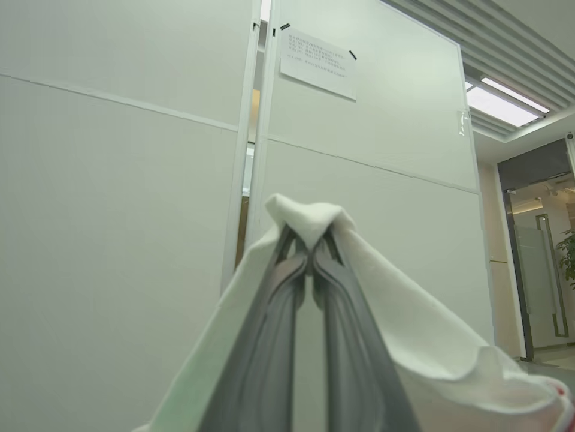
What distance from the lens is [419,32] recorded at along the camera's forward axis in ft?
4.272

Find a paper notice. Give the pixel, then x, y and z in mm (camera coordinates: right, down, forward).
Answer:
[317, 63], at (108, -536, 1003)

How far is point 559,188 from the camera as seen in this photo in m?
3.529

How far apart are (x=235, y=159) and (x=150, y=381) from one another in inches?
22.34

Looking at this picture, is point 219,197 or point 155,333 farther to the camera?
point 219,197

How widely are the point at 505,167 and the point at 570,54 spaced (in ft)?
6.701

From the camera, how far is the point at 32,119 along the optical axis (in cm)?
65.1

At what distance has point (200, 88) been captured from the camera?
817 mm

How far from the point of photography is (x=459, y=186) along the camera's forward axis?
1.179 meters

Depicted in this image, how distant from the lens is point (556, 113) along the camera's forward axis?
2.841 meters

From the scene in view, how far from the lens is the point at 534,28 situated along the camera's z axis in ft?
6.285

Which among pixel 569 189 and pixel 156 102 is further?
pixel 569 189

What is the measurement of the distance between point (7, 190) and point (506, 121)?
405.6 centimetres

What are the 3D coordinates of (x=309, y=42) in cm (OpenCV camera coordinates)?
(8.1, -61.6, 100.9)

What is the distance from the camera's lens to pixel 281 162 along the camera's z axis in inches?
34.35

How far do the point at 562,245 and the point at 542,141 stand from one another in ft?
4.495

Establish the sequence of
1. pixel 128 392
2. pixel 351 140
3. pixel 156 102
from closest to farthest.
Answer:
pixel 128 392 < pixel 156 102 < pixel 351 140

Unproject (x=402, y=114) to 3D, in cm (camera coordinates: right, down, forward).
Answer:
(45.8, -40.3, 112.9)
